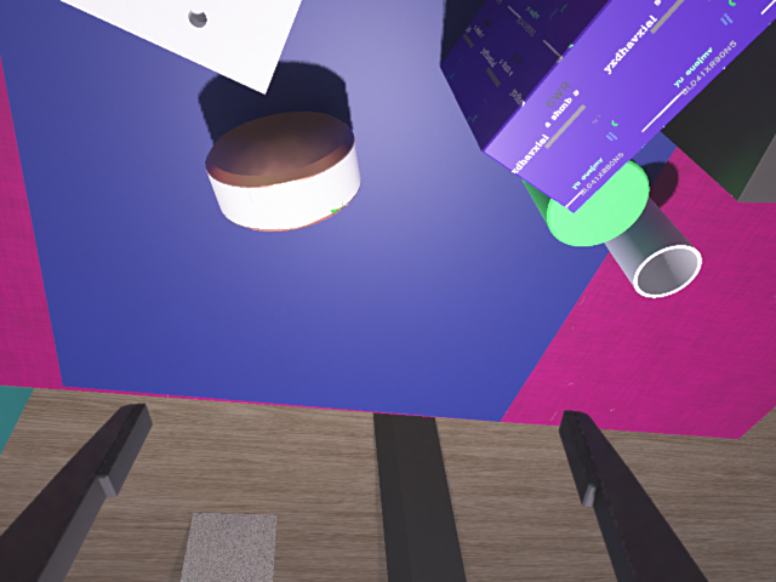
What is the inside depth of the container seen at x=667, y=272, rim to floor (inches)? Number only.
2.8
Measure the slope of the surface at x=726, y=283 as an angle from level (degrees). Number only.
0
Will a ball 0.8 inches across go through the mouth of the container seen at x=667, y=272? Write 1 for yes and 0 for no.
1
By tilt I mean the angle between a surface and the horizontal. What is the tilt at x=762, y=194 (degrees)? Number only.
0
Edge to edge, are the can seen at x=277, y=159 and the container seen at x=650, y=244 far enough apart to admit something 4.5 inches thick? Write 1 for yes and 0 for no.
1
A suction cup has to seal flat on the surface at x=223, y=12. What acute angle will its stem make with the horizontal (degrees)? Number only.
90
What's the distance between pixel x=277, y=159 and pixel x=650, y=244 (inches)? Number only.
9.5
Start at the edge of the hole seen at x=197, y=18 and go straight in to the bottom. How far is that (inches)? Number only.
0.4
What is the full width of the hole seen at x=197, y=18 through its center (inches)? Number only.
0.4
